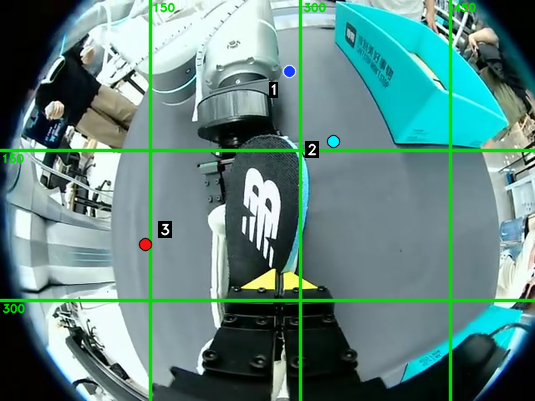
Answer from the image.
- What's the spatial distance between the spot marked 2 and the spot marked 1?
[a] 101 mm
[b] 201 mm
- [b]
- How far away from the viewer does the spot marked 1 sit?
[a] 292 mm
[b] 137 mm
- [a]
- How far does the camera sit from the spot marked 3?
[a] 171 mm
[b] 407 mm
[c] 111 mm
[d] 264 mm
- [d]
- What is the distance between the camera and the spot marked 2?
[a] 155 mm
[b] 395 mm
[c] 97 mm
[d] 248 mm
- [d]
